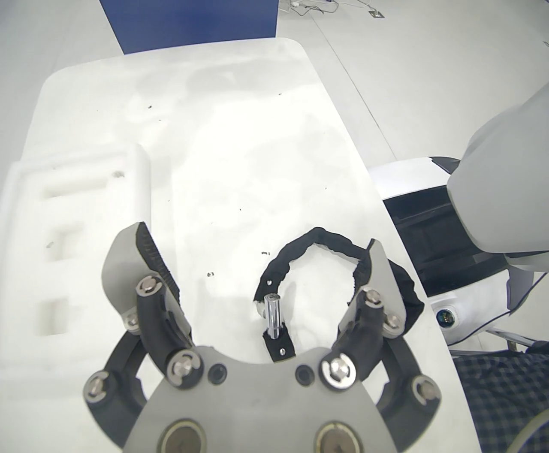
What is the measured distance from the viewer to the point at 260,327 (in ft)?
0.841

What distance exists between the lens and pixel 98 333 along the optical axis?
0.215 m

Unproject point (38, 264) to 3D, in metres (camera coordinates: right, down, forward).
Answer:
(-0.284, 0.043, 0.240)

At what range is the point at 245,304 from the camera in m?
0.266

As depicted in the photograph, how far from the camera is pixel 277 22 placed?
156.3 centimetres

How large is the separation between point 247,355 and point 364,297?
8.27 inches

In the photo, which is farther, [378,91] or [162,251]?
[378,91]

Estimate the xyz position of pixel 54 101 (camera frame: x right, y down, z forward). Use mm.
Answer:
(-426, -264, 379)

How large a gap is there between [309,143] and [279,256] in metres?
0.222

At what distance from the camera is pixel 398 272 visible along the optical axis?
26.2 centimetres

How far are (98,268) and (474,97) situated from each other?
2459 mm

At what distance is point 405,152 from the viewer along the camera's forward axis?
3.914ft

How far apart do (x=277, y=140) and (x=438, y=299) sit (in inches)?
22.63

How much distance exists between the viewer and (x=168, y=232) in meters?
0.297

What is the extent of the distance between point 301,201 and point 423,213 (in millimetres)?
550

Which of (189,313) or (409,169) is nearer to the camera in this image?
(189,313)

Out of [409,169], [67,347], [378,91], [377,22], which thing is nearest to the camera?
[67,347]

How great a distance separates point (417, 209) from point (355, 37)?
5.800 feet

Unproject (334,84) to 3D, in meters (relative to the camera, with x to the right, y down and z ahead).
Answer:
(0.487, -0.992, 1.353)

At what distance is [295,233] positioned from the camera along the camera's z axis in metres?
0.305

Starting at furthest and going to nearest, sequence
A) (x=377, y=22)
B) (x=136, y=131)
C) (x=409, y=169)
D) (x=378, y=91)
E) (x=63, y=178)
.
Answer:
(x=377, y=22), (x=378, y=91), (x=409, y=169), (x=136, y=131), (x=63, y=178)

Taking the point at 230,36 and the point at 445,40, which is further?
the point at 445,40

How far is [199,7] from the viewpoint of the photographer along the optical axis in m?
0.427
